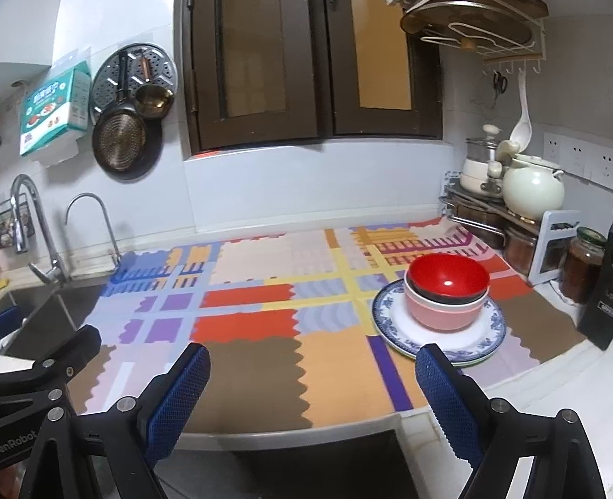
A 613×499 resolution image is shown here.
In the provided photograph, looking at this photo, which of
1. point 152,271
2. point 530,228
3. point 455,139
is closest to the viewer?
point 530,228

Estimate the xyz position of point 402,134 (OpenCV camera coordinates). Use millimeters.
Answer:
(286, -349, 768)

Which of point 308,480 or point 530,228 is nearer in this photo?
point 308,480

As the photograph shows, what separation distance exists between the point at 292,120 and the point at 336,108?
16.1 cm

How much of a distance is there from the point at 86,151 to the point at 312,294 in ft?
2.500

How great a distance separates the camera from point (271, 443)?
264mm

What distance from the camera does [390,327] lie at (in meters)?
0.381

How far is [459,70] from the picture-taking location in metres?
0.618

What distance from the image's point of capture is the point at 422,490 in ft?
0.605

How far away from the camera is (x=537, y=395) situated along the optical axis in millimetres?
241

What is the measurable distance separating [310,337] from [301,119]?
0.504 meters

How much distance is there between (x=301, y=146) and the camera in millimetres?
696

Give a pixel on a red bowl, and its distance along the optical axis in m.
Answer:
[448,279], 0.398 m

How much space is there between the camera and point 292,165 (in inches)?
28.11

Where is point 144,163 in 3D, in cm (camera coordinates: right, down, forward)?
(-42.9, -23.2, 63.5)

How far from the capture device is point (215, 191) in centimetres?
71.7

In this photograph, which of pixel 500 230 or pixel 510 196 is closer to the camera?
pixel 510 196

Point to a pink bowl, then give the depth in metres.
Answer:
(441, 314), 0.332 metres

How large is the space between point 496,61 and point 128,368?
1.043 meters
